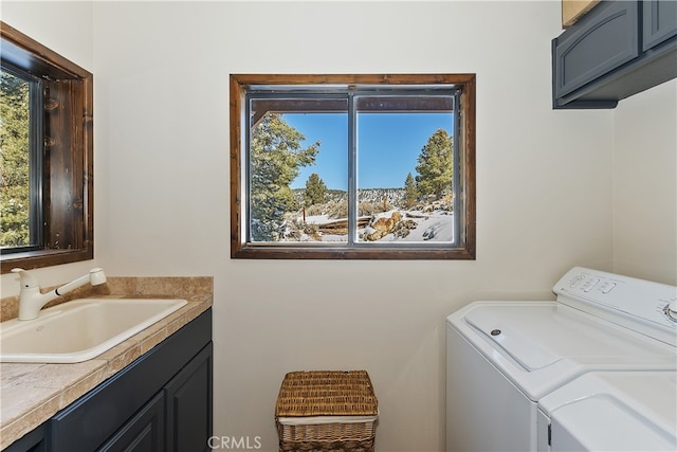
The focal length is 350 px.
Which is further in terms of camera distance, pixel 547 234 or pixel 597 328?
pixel 547 234

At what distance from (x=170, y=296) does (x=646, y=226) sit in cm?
247

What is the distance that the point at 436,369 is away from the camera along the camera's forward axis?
1.90 meters

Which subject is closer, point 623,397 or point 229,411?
point 623,397

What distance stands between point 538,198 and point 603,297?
2.01ft

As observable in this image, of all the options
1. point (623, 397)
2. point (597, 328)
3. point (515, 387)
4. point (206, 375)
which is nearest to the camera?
point (623, 397)

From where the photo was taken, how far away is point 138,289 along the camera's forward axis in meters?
1.91

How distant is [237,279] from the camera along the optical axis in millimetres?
1902

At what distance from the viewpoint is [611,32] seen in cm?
143

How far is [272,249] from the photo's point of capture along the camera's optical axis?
6.35 feet

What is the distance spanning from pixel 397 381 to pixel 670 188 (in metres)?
1.61

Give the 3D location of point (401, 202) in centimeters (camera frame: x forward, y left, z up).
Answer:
(207, -38, 14)

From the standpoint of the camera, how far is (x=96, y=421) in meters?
1.01

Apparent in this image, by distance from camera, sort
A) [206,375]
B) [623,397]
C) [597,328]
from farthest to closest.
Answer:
[206,375] > [597,328] > [623,397]

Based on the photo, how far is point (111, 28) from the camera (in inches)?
74.2

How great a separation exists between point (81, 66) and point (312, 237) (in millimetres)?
1511

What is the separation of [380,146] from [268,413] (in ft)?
5.39

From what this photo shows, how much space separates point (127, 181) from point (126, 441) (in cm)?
130

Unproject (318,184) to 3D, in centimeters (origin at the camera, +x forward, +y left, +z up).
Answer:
(206, 12, 25)

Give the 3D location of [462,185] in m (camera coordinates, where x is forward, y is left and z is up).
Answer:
(1.96, -0.70, 0.23)

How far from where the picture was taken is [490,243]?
1898 millimetres

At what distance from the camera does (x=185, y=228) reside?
1902 mm
